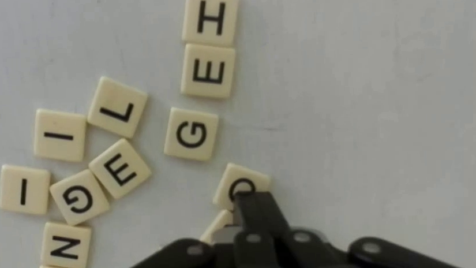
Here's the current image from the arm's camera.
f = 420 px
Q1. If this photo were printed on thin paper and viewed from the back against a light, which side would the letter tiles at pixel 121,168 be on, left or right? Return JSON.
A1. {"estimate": "right"}

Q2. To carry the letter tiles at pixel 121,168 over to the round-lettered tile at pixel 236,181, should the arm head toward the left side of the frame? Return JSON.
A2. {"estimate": "no"}

